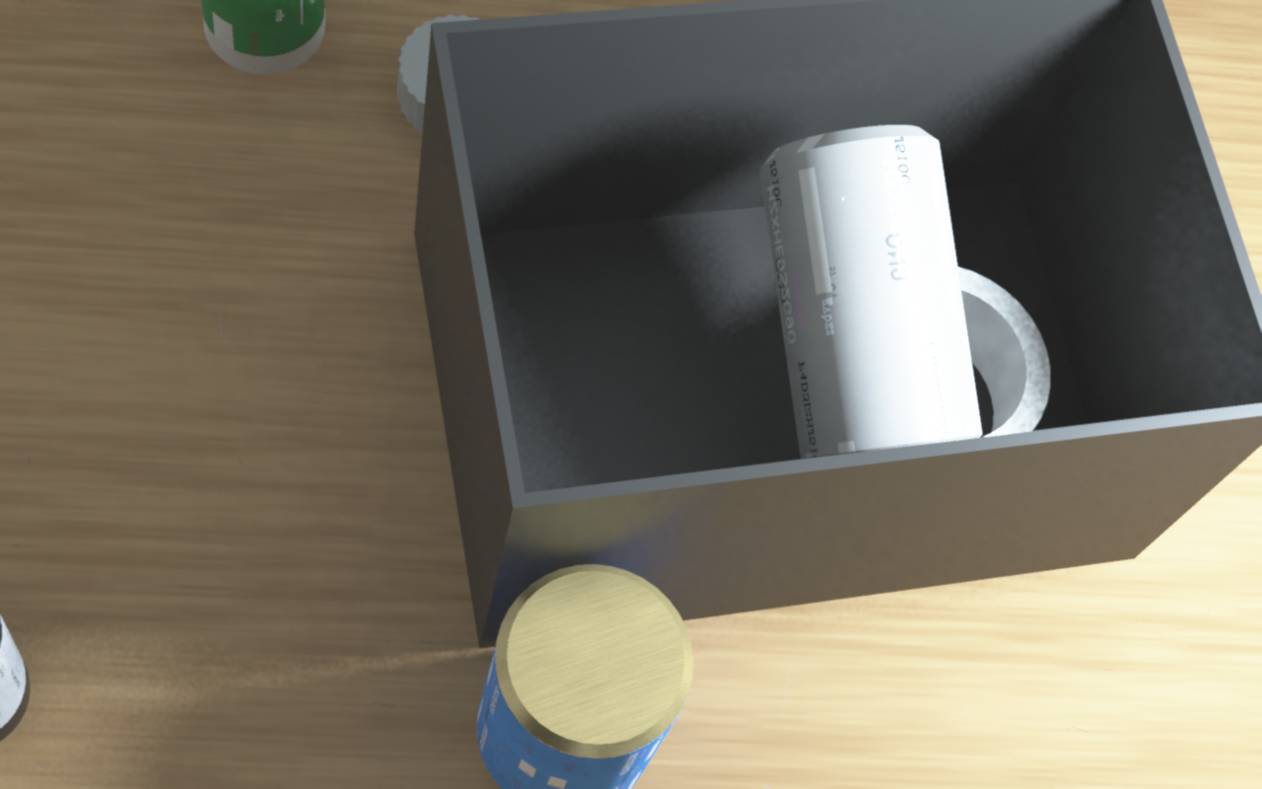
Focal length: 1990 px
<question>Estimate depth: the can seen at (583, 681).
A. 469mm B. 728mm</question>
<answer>B</answer>
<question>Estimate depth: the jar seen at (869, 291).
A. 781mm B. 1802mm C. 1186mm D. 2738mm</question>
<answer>A</answer>
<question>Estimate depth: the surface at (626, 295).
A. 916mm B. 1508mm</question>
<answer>A</answer>
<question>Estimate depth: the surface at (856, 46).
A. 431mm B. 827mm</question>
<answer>B</answer>
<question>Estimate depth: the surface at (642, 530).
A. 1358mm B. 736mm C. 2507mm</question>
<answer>B</answer>
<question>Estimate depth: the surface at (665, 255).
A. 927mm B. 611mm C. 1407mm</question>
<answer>A</answer>
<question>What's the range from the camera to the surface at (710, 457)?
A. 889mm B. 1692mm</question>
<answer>A</answer>
